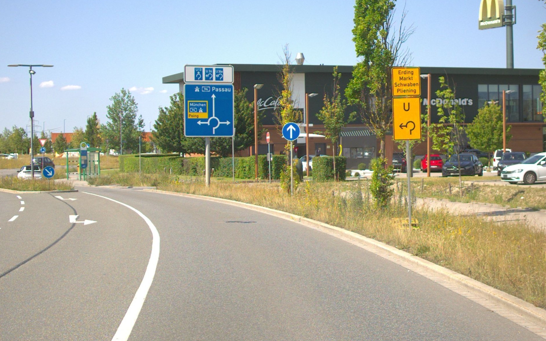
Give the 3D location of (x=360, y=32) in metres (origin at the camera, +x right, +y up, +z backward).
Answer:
(1.98, 3.09, -22.39)

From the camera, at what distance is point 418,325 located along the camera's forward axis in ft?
30.1

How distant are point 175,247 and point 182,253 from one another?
1201mm

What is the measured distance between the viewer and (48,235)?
20.3 m

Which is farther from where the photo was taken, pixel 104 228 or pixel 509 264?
pixel 104 228

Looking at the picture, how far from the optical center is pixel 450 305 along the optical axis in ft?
34.1

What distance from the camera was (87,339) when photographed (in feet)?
27.3

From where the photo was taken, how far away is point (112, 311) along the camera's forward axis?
32.5ft

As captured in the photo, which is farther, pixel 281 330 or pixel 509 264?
pixel 509 264

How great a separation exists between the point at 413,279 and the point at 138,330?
496cm

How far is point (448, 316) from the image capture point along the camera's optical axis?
9722 millimetres

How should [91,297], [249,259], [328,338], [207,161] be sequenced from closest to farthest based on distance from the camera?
1. [328,338]
2. [91,297]
3. [249,259]
4. [207,161]

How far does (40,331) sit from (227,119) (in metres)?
40.3

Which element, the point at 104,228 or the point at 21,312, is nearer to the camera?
the point at 21,312

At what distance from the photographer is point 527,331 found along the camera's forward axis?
354 inches

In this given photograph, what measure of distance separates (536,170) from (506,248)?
33.2 meters

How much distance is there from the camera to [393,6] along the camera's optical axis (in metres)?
22.1

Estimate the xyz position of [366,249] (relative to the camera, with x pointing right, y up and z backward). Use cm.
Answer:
(162, -136, -1711)

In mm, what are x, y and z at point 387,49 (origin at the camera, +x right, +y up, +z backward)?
(2550, 2685, -22049)

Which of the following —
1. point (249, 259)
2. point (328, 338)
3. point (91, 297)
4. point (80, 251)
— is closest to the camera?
point (328, 338)

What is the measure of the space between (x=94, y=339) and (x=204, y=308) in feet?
6.72

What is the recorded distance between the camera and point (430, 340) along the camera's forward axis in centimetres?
842

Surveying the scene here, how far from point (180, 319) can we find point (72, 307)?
1404 millimetres
